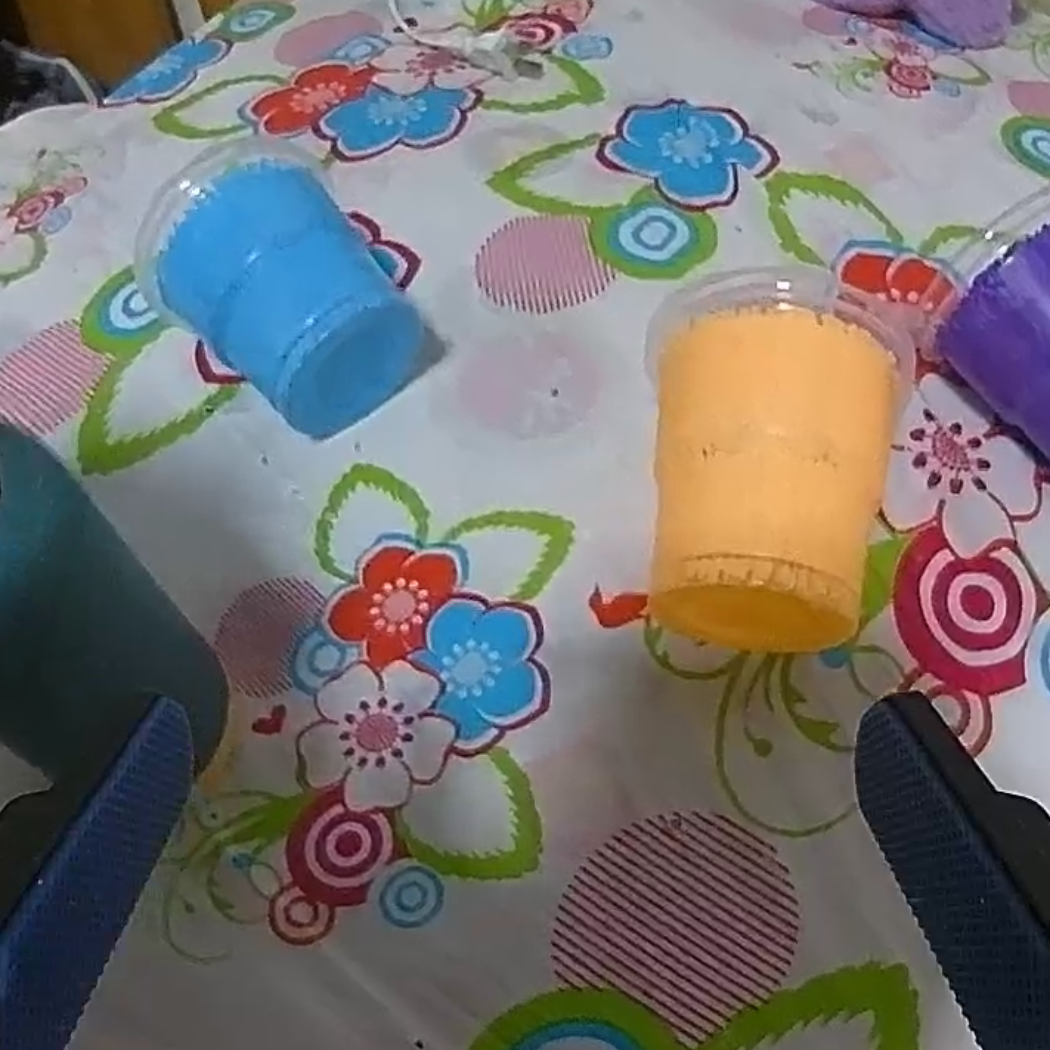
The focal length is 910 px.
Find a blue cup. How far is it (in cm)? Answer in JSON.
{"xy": [253, 259], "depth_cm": 26.2}
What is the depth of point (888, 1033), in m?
0.17
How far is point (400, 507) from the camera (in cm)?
27.5
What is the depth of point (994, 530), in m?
0.26
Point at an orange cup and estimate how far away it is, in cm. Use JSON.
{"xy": [779, 372], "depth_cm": 21.5}
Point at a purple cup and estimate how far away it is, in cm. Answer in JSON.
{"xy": [1041, 327], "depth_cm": 23.7}
